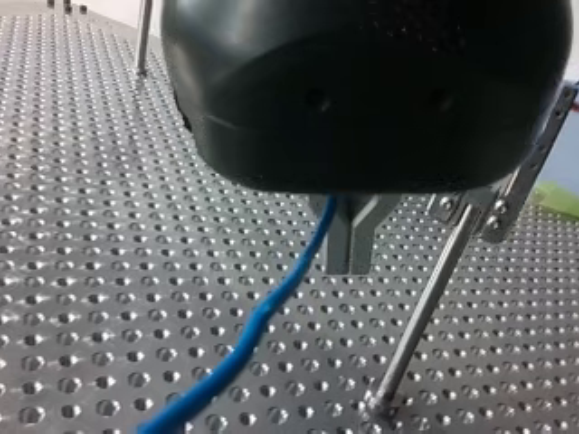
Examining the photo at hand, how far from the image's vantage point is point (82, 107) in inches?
19.59

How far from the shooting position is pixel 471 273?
412 millimetres

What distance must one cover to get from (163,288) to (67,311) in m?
0.051

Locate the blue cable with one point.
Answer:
(261, 326)

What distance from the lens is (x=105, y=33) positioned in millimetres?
726

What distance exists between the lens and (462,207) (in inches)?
8.53

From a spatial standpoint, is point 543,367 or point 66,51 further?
point 66,51

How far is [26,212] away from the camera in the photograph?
33.4 centimetres

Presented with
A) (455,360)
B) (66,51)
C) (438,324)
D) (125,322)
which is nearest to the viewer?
(125,322)

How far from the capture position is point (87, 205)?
358mm

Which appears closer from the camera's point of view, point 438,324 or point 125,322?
point 125,322

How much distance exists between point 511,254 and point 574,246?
9.5cm

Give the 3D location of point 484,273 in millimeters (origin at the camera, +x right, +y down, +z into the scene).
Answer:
(149, 44, 417)

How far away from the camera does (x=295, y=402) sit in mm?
255

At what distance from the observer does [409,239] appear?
440 millimetres

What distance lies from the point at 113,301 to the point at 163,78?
0.398m

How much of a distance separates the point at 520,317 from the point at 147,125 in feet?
1.140

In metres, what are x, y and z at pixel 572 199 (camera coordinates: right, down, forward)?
(0.315, -0.019, 0.605)
